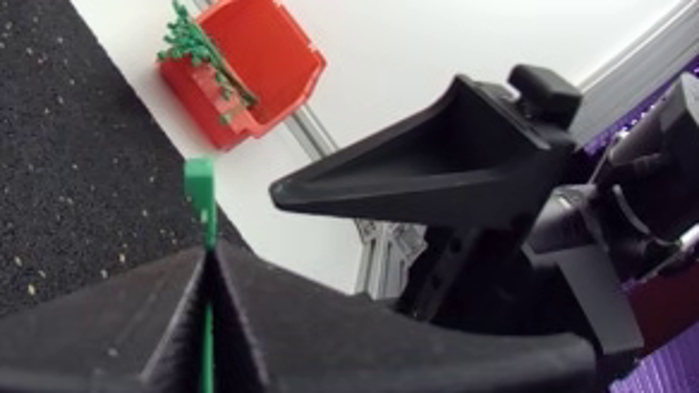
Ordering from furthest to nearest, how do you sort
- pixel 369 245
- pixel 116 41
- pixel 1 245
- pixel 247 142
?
pixel 369 245, pixel 247 142, pixel 116 41, pixel 1 245

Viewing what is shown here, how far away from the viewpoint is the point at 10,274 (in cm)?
27.3

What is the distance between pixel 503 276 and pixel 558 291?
23 mm

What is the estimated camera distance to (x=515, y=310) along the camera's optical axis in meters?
0.203

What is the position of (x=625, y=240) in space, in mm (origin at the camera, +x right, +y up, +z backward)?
(129, -24, -228)

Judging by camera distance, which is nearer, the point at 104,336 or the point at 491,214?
the point at 104,336

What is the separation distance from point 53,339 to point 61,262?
311 mm

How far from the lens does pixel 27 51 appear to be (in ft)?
1.224

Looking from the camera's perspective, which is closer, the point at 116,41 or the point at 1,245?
the point at 1,245

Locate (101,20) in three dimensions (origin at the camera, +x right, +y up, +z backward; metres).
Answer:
(-0.265, 0.190, -0.521)

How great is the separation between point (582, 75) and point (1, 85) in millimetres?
822

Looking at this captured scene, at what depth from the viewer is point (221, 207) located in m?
0.552

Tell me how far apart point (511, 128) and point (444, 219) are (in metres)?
0.039

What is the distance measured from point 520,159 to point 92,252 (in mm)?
292

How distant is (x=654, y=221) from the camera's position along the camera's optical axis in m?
0.221

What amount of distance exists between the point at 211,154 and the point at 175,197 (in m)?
0.126

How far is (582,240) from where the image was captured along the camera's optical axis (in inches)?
8.72

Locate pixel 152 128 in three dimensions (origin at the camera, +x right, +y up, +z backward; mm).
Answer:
(-187, 64, -489)

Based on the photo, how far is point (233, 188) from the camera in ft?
1.963

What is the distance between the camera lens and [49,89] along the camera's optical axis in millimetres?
380

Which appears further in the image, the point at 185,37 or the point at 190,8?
the point at 190,8

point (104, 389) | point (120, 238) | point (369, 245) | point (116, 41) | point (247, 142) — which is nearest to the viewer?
point (104, 389)

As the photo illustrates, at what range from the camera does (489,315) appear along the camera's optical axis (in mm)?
206
